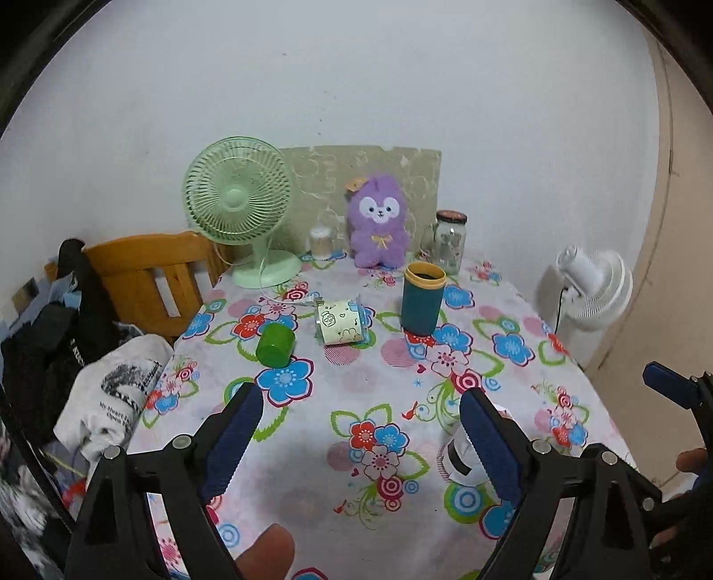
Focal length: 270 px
Report the point-to-point distance between pixel (239, 279) and pixel (227, 257). [cm] Leave out the unit.
14.1
Please give distance of pixel (455, 208) from pixel (338, 201). [cm] Leave out the unit.
31.7
which one is more distant pixel (227, 257) or pixel (293, 440)
pixel (227, 257)
Depth estimate for pixel (239, 279), please. [cm] Leave out the unit.
58.8
What is the Euclidean distance between pixel (254, 89) and pixel (126, 336) (cm)? Leave out the unit.
89.5
